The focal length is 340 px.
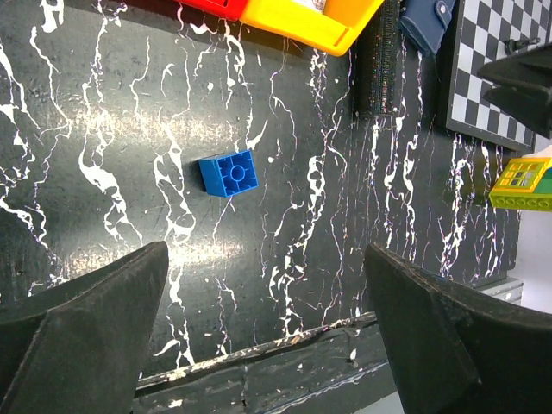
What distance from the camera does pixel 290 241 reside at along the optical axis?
14.47 inches

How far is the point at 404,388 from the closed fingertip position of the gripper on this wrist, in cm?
7.3

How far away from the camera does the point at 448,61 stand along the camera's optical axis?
18.61 inches

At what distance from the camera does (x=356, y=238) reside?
1.397 ft

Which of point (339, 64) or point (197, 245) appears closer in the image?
point (197, 245)

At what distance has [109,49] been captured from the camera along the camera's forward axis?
25.2 centimetres

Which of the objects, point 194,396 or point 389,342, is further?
point 194,396

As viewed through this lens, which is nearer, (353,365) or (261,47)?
(261,47)

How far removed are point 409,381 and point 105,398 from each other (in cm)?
8.9

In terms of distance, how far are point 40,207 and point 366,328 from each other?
1.324ft

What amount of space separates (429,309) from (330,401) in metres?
0.407

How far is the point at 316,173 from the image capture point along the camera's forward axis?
0.378 m

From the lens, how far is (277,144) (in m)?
0.345

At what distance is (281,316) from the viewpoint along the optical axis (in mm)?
372

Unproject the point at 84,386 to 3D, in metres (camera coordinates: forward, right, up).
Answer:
(0.083, -0.046, -0.044)

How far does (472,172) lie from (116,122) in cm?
55.5

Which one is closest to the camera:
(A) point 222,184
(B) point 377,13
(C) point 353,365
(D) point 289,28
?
(A) point 222,184

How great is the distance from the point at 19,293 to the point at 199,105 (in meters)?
0.199

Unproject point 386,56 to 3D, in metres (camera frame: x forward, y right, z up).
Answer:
(0.371, 0.130, 0.170)

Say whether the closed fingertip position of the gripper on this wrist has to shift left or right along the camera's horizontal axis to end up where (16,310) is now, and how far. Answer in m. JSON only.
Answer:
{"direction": "left", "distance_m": 0.053}

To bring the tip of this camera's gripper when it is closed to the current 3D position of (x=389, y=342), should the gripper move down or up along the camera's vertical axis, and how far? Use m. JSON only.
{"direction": "down", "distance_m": 0.029}

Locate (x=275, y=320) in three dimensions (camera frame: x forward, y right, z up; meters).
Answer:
(0.367, 0.006, -0.120)

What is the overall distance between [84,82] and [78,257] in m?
0.131

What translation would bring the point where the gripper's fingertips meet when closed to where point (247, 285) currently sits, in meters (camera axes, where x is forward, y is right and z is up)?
(0.194, -0.020, -0.059)

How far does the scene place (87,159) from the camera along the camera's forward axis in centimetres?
25.2

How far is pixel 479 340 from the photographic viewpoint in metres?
0.069

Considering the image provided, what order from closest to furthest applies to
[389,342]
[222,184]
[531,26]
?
[389,342] → [222,184] → [531,26]
